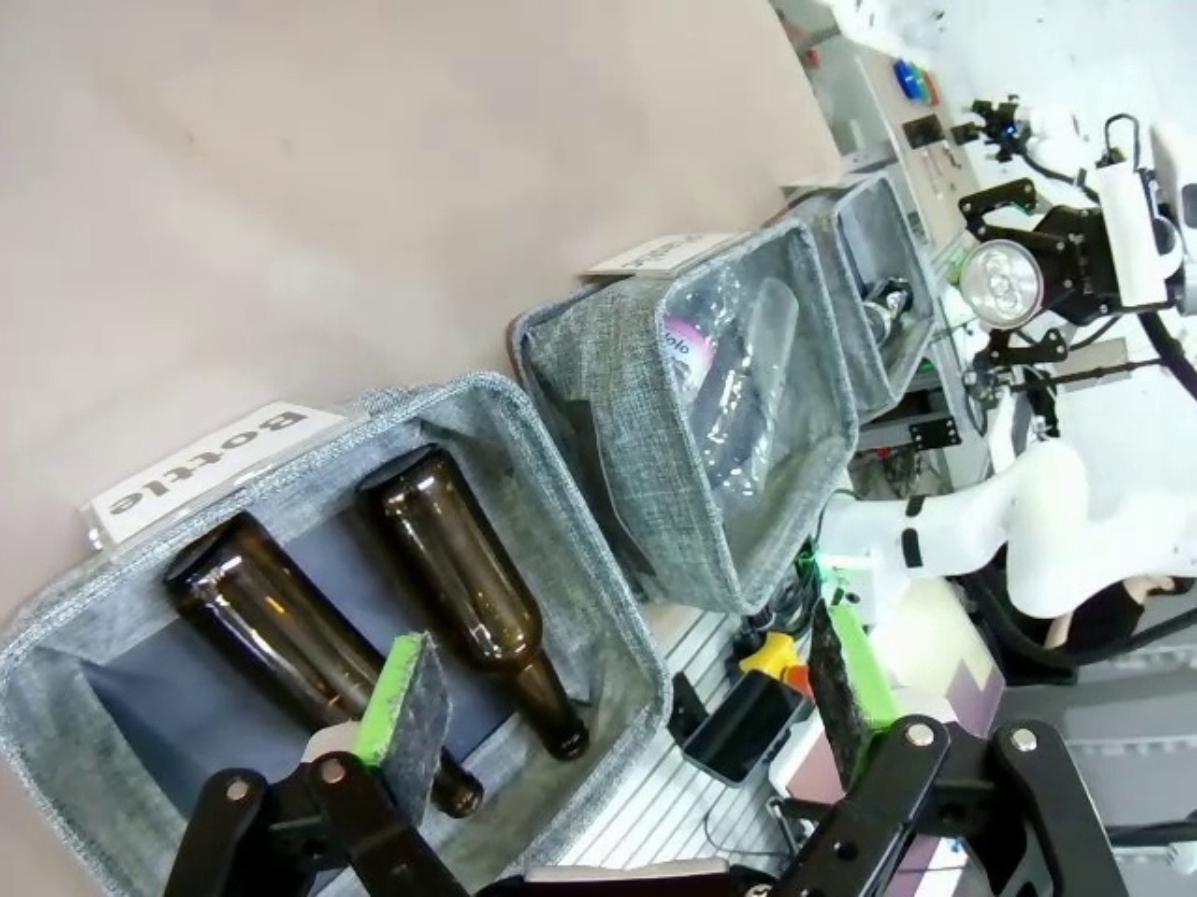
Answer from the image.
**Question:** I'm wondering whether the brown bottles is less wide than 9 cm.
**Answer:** Yes

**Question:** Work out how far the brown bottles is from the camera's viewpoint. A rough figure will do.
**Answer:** 33 cm

